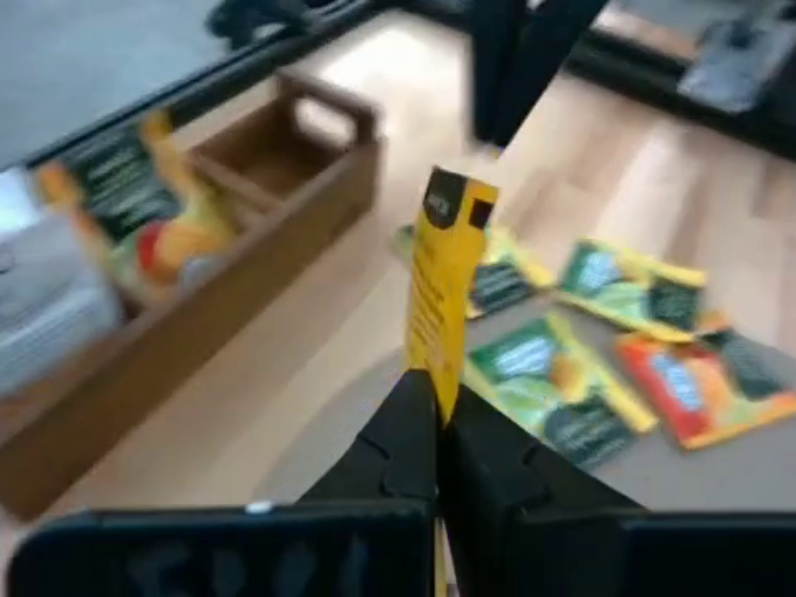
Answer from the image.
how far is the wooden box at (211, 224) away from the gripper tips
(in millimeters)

193 mm

